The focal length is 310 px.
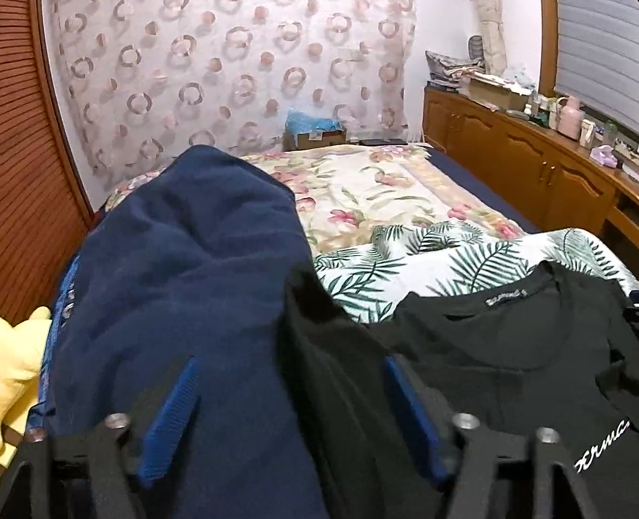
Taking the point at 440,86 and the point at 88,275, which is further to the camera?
the point at 440,86

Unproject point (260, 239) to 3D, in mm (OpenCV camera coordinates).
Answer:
(-33, -12, 174)

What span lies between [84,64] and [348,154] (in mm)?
1536

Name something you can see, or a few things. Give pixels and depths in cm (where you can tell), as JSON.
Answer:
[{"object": "navy garment", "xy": [198, 296], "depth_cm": 14.1}, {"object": "yellow cloth", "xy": [2, 376]}]

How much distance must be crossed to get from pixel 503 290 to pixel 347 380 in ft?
0.675

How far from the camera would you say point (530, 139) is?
3.833 ft

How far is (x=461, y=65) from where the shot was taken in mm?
1560

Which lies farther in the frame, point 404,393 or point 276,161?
point 276,161

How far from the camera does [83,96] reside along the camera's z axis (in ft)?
3.909

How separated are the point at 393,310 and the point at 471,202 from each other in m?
0.877

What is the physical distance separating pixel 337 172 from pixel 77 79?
1562 millimetres

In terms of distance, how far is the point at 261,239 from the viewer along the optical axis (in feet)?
0.573

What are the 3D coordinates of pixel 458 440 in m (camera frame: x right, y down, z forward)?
(0.037, 0.045, 0.063)

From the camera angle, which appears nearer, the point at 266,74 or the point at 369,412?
the point at 369,412

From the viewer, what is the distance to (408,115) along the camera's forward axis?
1.909 metres

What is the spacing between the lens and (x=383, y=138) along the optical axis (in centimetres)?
192.2

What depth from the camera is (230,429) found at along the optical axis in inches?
3.93

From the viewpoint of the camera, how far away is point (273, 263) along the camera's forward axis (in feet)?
0.544
